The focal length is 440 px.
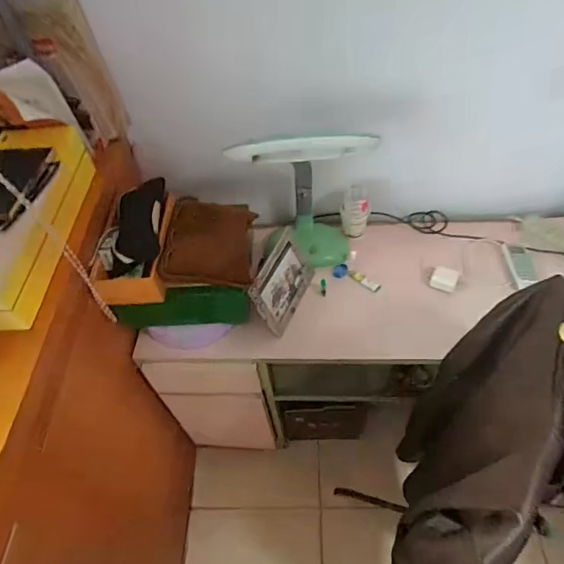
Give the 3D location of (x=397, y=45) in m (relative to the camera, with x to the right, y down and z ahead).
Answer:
(0.250, -0.513, 0.944)

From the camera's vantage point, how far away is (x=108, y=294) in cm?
81.6

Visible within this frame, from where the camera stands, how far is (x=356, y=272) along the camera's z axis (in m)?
1.02

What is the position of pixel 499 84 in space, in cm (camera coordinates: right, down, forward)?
(50.3, -45.8, 100.8)

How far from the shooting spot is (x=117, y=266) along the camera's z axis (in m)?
0.82

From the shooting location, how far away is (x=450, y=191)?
3.802 feet

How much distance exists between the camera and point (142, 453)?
102.4 centimetres

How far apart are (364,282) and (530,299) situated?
377 millimetres

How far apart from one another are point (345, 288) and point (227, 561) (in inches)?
33.48

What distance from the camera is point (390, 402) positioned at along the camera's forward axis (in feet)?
4.12

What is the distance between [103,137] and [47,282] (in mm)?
362

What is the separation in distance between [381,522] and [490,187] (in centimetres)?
96.9

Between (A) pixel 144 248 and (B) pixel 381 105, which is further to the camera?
(B) pixel 381 105

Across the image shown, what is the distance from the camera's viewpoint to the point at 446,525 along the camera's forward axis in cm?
65.0

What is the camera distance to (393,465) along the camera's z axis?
125.8cm

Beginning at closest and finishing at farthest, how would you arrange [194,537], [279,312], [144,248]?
[144,248] < [279,312] < [194,537]

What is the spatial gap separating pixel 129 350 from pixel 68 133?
0.45 m

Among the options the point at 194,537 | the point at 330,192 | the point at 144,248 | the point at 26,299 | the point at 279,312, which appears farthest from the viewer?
the point at 194,537

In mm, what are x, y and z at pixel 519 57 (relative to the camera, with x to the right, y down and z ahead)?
(526, -495, 962)

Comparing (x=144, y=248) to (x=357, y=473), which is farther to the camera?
(x=357, y=473)

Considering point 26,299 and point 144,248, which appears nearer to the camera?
point 26,299

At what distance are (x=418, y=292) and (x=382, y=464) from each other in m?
0.58

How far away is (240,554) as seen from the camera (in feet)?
4.04
